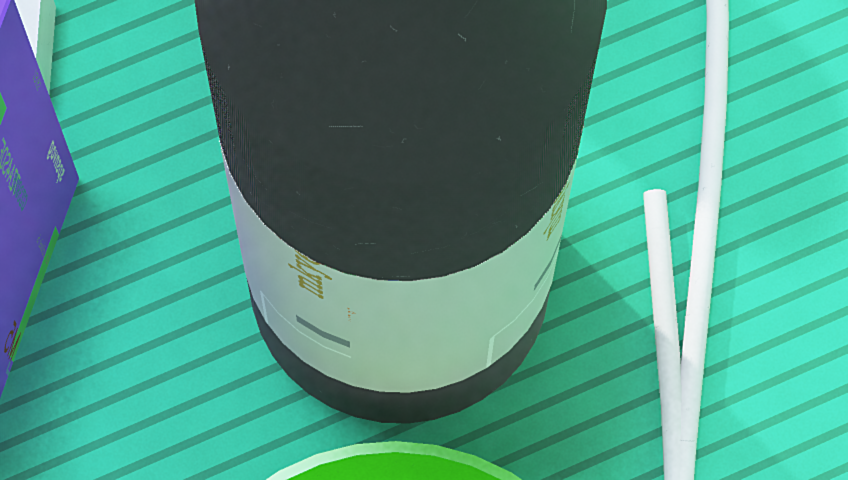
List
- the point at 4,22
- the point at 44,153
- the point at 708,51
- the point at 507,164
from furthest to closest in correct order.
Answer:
the point at 708,51, the point at 44,153, the point at 4,22, the point at 507,164

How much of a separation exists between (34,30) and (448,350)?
16.6cm

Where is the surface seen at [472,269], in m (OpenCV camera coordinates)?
(0.011, 0.007, 0.657)

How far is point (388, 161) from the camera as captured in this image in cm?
57.6

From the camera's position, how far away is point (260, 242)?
68.2 cm

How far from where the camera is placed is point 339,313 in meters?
0.694

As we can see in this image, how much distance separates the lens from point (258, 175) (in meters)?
0.620

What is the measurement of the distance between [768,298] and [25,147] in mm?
223

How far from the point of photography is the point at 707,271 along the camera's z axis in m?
0.811

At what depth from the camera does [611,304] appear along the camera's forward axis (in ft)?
2.671

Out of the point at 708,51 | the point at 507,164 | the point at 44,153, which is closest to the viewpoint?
the point at 507,164

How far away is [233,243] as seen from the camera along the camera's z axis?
81.8cm

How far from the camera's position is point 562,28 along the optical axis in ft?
1.888

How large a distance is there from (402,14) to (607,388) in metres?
0.280

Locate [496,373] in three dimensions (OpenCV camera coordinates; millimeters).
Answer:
(20, 38, 785)

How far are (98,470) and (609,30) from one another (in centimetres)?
20.1

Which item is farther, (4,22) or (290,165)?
(4,22)

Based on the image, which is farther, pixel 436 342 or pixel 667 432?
pixel 667 432

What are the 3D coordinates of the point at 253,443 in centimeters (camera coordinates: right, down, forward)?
(-4.9, 5.8, 80.2)

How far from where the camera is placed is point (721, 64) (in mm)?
828

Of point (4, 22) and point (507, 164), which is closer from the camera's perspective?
point (507, 164)

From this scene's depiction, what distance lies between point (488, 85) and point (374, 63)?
2.5cm

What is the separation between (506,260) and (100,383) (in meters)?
0.183
